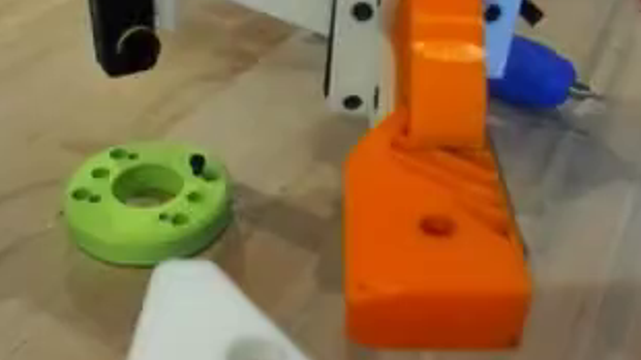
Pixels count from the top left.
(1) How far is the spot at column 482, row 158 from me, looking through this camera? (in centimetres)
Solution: 18.8 centimetres
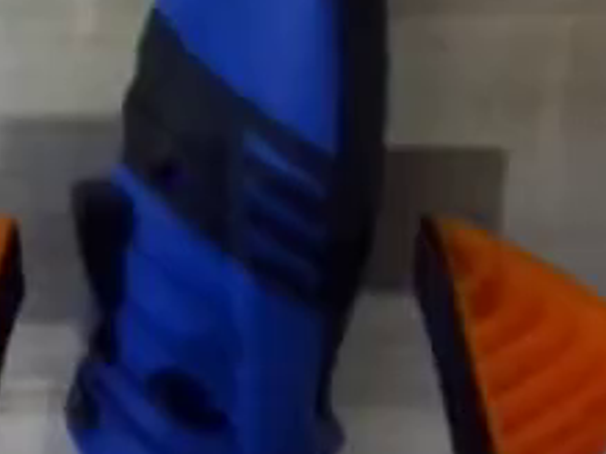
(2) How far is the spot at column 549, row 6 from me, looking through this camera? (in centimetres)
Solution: 19.9 centimetres
